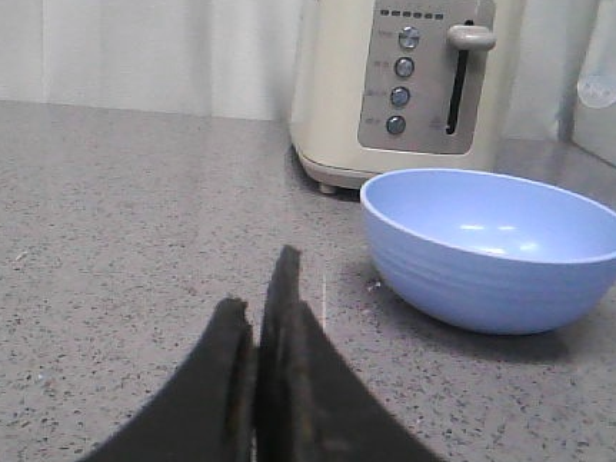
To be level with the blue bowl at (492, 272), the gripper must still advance 173 mm.
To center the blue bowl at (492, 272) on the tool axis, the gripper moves 98 mm to the right and 66 mm down.
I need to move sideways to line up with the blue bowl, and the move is 98 mm to the right.
